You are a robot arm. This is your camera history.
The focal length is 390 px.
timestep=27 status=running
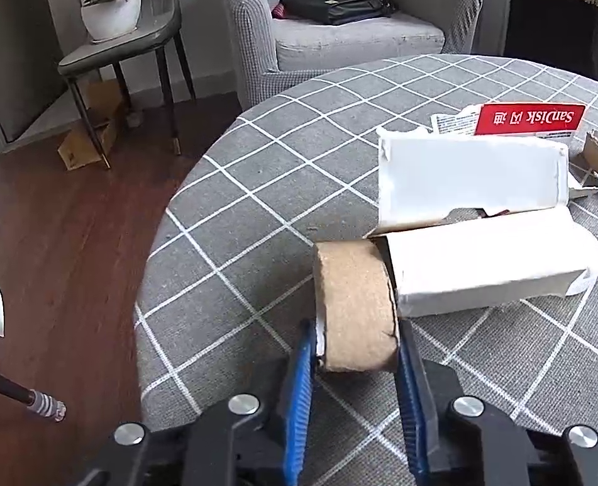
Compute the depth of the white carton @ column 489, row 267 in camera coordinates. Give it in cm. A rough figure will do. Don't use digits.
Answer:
Twelve centimetres.
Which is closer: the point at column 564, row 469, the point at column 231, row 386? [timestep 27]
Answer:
The point at column 564, row 469.
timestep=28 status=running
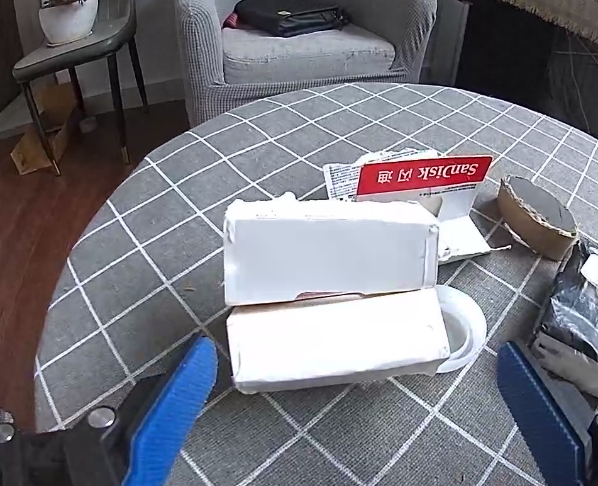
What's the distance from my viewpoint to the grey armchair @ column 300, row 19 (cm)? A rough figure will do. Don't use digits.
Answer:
One hundred two centimetres.
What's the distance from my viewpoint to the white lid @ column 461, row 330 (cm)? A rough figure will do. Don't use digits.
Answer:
Fifteen centimetres.
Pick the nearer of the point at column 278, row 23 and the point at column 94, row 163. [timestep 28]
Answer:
The point at column 278, row 23.
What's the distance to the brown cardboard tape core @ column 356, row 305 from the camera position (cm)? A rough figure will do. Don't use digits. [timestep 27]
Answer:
Eleven centimetres.
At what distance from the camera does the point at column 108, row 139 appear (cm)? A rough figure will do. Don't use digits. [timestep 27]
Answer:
One hundred thirty-five centimetres.
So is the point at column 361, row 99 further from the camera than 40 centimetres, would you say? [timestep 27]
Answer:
No.
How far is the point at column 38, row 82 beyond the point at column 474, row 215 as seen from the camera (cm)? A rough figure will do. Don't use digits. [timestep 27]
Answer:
One hundred eighty centimetres.
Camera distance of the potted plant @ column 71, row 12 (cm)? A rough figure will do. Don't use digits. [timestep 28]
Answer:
Ninety-three centimetres.
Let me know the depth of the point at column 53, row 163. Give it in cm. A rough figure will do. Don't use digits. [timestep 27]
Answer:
One hundred forty-three centimetres.
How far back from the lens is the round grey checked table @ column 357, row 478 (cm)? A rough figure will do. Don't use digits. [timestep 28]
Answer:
Twelve centimetres.
